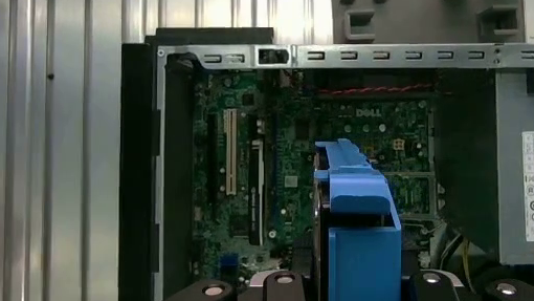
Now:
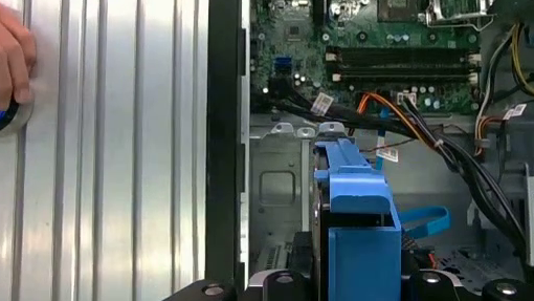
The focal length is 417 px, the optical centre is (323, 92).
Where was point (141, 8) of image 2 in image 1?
[87, 196]
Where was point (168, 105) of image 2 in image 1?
[114, 297]
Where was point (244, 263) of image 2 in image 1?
out of view
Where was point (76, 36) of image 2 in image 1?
[21, 226]
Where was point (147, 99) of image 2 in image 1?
[93, 291]
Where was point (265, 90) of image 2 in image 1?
hidden
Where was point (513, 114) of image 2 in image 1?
out of view
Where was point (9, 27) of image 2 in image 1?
out of view
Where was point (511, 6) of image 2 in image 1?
[457, 227]
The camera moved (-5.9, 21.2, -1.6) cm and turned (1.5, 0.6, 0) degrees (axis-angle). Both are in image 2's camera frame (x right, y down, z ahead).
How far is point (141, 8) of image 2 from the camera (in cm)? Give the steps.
Match in image 1: (87, 196)
Lens distortion: small
Without the rotation = (87, 196) rotated by (-1.5, -0.6, 0) degrees = (80, 208)
Shift in y = 208 - 8 = 200 px
Pixels from centre = 208 - 92 = 116 px
Depth = (focal length × move down - pixels from centre × move ahead) / shift = (417 × 21.2 - 116 × (-1.6)) / 200 = (8840.4 - (-185.6)) / 200 = 9026 / 200 = 45.1 cm
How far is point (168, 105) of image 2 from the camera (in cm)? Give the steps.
Match in image 1: (114, 297)
Lens distortion: small
Without the rotation = (114, 297) rotated by (-1.5, -0.6, 0) degrees = (106, 312)
Shift in y = 312 - 105 = 207 px
Pixels from centre = 312 - 92 = 220 px
Depth = (focal length × move down - pixels from centre × move ahead) / shift = (417 × 21.2 - 220 × (-1.6)) / 207 = (8840.4 - (-352)) / 207 = 9192.4 / 207 = 44.4 cm
